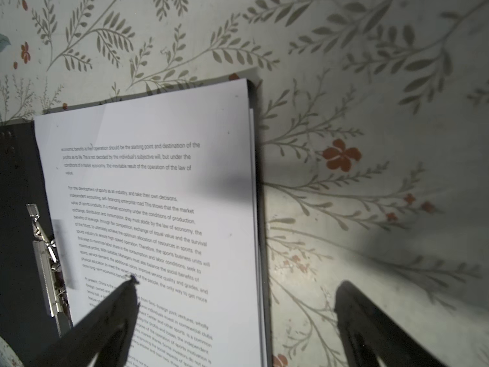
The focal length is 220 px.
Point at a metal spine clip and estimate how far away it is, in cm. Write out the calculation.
Pixel: (46, 254)
Edges: (35, 204), (58, 312)
Size in pixels = sqrt((58 - 35)^2 + (312 - 204)^2) = 110 px
Real size: about 9.8 cm
Depth = focal length * real size / size in pixels = 220 * 9.8 / 110 = 19.6 cm
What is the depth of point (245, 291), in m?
0.132
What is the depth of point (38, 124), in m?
0.202
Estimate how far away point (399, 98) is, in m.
0.089
